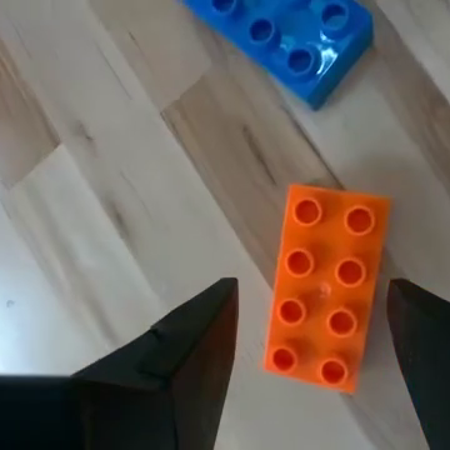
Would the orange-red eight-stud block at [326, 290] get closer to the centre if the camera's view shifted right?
Yes

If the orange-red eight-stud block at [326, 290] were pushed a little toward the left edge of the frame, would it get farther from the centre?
No

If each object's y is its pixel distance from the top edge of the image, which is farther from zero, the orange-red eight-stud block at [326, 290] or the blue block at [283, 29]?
The orange-red eight-stud block

